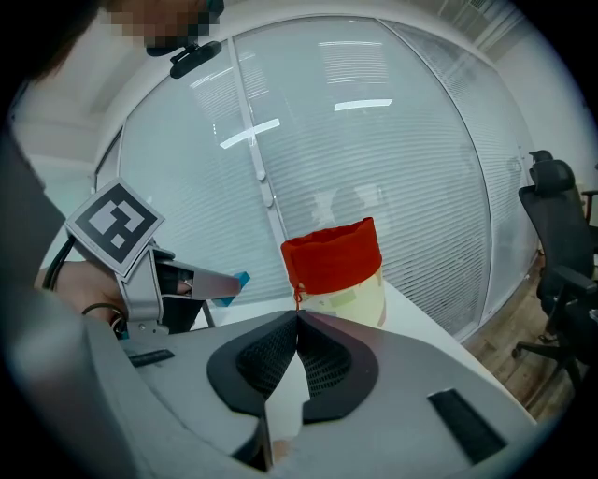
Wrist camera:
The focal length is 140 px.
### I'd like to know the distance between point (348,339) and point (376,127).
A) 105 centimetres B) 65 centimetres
B

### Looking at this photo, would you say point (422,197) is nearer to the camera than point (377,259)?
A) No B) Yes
A

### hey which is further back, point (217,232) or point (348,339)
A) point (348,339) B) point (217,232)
B

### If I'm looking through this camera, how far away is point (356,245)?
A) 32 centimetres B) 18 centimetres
B

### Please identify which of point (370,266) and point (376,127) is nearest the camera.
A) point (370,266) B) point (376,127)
A

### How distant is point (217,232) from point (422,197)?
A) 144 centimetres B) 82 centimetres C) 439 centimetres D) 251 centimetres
B

